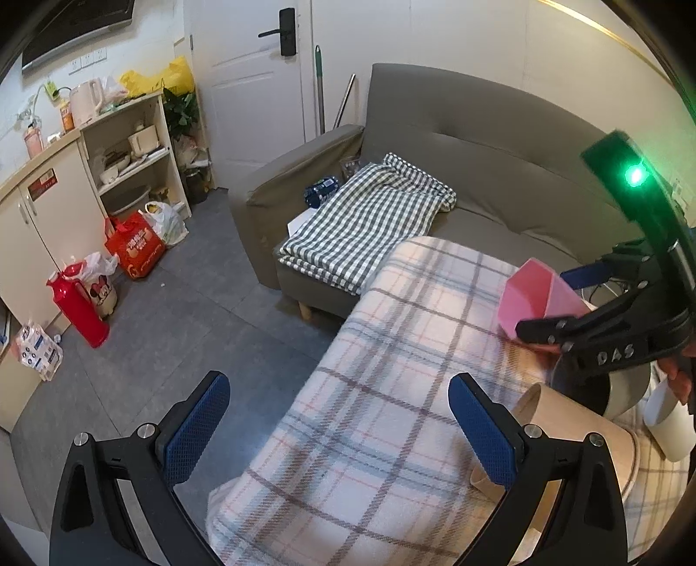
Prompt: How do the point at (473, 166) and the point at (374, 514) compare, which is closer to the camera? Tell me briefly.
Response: The point at (374, 514) is nearer.

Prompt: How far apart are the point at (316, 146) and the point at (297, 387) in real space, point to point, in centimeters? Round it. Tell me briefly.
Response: About 72 cm apart.

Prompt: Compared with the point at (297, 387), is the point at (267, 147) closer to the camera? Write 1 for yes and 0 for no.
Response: 0

